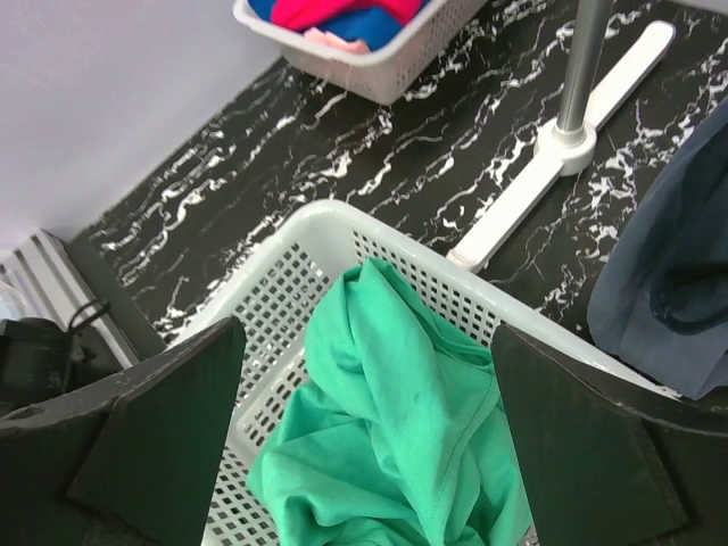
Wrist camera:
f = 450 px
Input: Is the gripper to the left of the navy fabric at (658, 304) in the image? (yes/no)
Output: yes
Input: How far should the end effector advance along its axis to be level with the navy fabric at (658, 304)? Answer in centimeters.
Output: 6.7 cm
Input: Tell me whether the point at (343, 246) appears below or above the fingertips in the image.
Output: above
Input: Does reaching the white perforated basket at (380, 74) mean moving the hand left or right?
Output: right
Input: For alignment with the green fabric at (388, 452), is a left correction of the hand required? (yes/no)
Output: no
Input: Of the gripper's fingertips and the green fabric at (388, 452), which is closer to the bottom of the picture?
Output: the green fabric at (388, 452)
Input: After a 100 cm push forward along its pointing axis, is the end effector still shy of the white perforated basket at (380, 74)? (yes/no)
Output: no
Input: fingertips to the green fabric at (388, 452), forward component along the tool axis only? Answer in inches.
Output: 0.8 in
